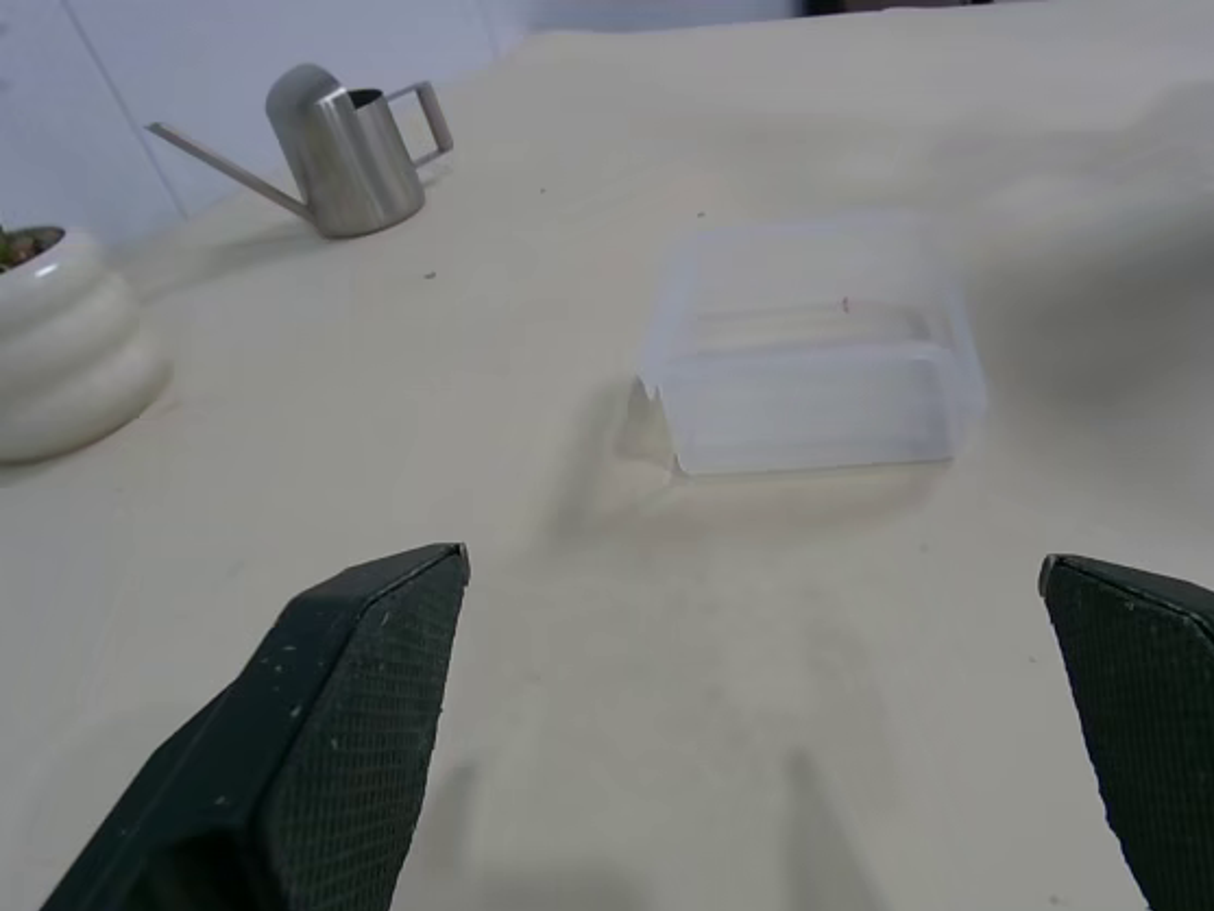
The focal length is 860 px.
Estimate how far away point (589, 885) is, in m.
0.20
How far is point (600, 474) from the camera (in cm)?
31.8
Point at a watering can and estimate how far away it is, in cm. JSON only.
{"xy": [341, 153], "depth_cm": 51.7}
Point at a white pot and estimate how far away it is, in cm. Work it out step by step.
Pixel: (66, 351)
Edge pixels: (83, 232), (83, 445)
Span in pixels = 445 - 232 = 213 px
Actual span ≈ 10.1 cm
Depth = focal length × actual span / span in pixels = 860 × 10.1 / 213 = 40.8 cm
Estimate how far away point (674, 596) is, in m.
0.27
